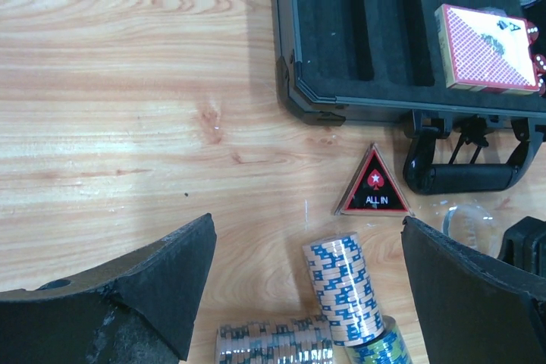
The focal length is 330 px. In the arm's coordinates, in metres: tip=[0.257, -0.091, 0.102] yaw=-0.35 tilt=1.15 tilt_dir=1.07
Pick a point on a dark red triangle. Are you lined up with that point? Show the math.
Dark red triangle: pixel (373, 196)
Going straight down, the gripper lands at: (267, 237)
Offset right in the image ≈ 0.084 m
Offset up in the image ≈ 0.036 m
Image right, in the arm's axes = (cos(yaw), sin(yaw)) = (cos(-0.35), sin(-0.35)) = (0.939, -0.343)
Image up, in the arm's axes = (-sin(yaw), cos(yaw)) = (0.343, 0.939)
Move = offset right × image right + offset up × image up = 0.084 × (0.939, -0.343) + 0.036 × (0.343, 0.939) = (0.091, 0.005) m
Goal = tip + move = (0.257, -0.091) + (0.091, 0.005) = (0.348, -0.086) m
Distance to move = √(0.091² + 0.005²) = 0.091 m
Lined up (within 0.02 m)? 0.091 ≥ 0.02, so no
